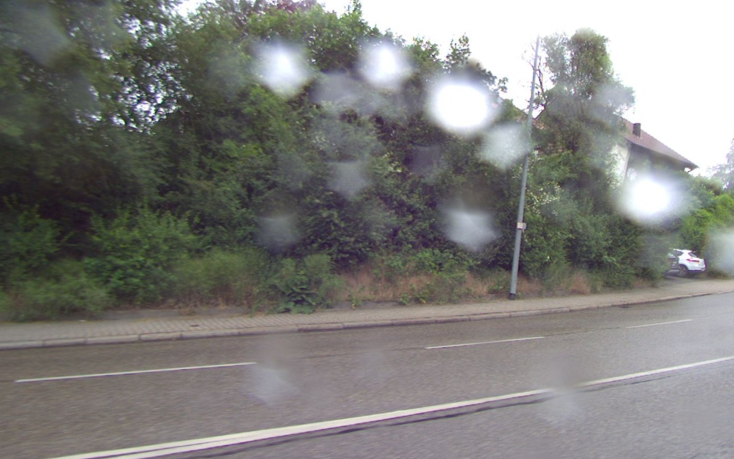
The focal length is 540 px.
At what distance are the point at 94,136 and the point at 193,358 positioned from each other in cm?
518

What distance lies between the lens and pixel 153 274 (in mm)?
12683

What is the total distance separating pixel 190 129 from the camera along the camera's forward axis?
1546 centimetres

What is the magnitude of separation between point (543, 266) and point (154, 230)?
1260cm

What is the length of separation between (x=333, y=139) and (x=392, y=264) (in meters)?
3.75

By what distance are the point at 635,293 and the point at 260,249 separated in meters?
13.5

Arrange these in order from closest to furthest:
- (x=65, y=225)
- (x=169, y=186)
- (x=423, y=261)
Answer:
1. (x=65, y=225)
2. (x=169, y=186)
3. (x=423, y=261)

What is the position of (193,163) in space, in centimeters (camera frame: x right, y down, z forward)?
(-451, -164, 1442)

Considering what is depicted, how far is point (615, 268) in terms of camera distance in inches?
834

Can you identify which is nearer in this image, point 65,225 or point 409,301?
point 65,225

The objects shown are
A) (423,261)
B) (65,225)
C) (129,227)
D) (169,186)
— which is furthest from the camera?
(423,261)

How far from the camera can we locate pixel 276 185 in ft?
45.9

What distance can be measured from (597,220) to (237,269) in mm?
15073

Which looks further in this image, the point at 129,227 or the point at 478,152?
the point at 478,152

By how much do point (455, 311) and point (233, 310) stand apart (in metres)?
5.57

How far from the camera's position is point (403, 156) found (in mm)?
20390

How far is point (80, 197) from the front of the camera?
12.4 meters

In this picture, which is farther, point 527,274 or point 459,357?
point 527,274

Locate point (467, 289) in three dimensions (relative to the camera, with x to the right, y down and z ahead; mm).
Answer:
(3147, 1797, 16721)

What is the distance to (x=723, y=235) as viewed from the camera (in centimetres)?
2958

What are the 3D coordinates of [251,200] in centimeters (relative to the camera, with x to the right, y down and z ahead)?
(-311, -74, 1486)

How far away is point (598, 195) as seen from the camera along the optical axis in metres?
22.9

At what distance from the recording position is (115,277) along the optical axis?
466 inches
